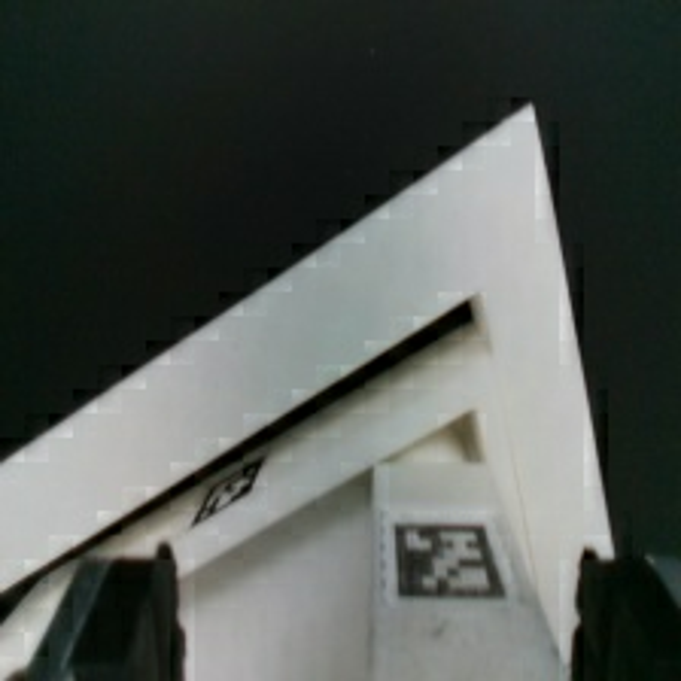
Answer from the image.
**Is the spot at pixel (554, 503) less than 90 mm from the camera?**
Nope.

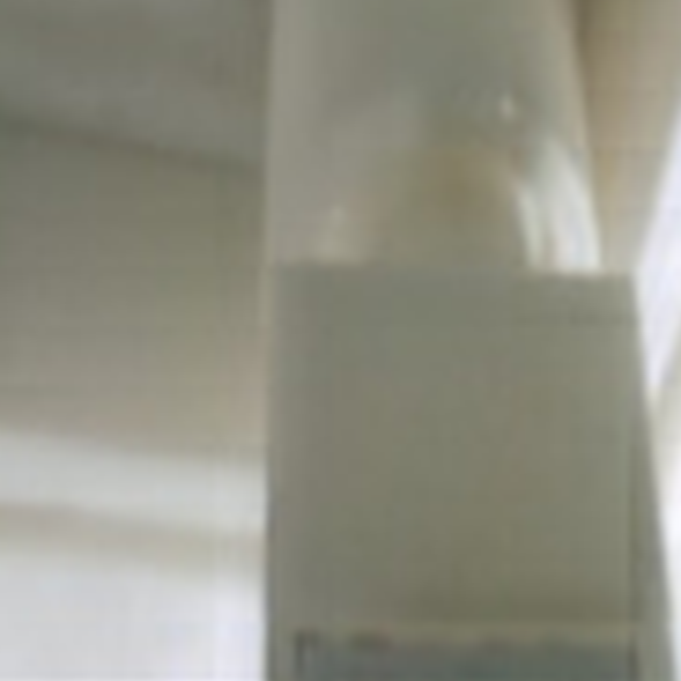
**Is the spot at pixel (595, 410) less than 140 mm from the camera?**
Yep.

